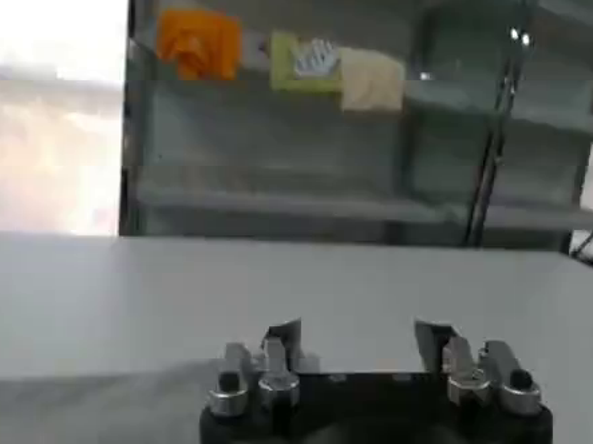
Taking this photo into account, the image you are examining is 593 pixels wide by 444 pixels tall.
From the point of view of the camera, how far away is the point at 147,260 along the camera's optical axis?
0.533 m

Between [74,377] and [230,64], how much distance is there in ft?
2.913

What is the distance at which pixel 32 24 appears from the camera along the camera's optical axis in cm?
147.1

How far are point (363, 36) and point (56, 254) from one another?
1.337 m

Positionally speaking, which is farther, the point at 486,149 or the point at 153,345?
the point at 486,149

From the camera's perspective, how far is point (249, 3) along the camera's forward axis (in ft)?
4.681

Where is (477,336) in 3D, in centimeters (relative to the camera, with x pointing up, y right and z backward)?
(-12.2, 19.2, -45.3)

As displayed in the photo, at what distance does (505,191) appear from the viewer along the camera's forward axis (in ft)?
6.141

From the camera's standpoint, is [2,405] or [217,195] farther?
[217,195]

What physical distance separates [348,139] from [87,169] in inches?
36.52

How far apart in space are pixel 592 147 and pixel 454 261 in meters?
1.716

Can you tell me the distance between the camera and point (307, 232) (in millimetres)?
1621

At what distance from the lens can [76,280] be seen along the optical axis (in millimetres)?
462

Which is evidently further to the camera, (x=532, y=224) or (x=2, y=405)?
(x=532, y=224)

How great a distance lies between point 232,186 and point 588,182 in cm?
173.6

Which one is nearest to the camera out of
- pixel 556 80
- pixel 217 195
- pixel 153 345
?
pixel 153 345

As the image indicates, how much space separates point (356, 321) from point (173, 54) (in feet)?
2.729

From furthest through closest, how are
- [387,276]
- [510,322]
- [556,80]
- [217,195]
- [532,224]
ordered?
[556,80] > [532,224] > [217,195] > [387,276] > [510,322]

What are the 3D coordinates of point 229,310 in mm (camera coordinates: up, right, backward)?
(-88, -65, -442)

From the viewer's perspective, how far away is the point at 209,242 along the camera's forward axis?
0.623 m

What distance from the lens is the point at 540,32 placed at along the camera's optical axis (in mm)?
1656

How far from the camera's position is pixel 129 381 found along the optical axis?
320mm

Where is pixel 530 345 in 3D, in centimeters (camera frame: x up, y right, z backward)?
(-13.2, 25.0, -44.9)
